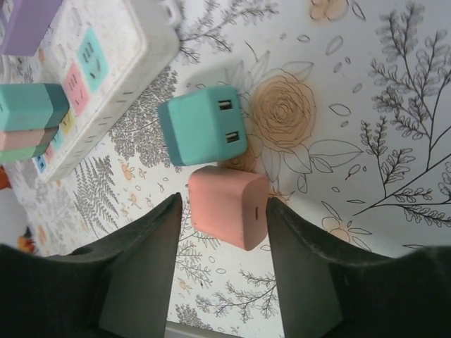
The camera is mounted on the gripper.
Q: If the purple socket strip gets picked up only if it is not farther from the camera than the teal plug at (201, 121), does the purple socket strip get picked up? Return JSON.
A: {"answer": "no"}
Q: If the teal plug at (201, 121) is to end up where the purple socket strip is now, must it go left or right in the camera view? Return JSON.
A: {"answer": "left"}
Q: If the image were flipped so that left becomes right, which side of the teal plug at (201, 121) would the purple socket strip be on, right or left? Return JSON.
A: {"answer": "right"}
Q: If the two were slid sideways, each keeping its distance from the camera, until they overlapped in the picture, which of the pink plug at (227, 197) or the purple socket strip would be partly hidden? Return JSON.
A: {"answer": "the purple socket strip"}
